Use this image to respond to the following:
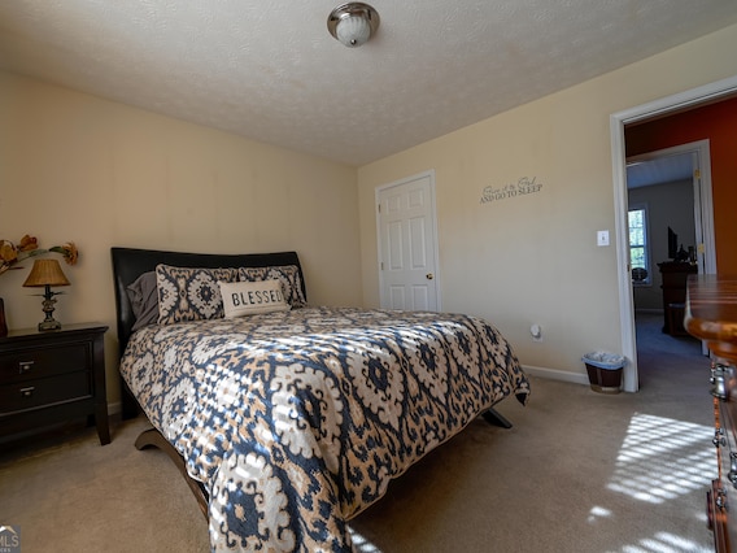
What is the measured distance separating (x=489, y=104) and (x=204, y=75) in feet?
7.70

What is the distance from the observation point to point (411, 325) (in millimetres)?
1756

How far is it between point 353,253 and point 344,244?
19 centimetres

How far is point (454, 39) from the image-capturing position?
211cm

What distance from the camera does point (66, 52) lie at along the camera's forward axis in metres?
1.95

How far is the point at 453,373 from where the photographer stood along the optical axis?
1616mm

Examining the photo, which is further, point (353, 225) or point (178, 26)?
point (353, 225)

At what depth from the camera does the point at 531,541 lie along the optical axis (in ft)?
3.93

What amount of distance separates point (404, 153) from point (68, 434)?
3963 mm

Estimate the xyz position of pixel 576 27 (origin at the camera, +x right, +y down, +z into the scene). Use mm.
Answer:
(1270, -1525, 2104)

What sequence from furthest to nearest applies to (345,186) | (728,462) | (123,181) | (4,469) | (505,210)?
(345,186)
(505,210)
(123,181)
(4,469)
(728,462)

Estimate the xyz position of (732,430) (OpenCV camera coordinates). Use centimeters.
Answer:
(64, 27, 62)

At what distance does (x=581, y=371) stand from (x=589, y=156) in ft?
5.79

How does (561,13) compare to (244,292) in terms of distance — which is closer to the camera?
(561,13)

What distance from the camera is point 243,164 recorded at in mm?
3294

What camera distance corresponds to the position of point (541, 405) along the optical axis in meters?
2.42

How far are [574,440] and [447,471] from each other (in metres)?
0.80

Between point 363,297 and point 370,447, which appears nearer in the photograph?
point 370,447

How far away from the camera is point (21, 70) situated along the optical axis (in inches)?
83.4

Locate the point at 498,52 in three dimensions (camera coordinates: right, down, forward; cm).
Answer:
(87, -150, 228)

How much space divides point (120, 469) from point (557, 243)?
11.3 feet

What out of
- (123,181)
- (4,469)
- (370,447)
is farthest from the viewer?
(123,181)

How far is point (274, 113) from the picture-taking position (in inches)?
113
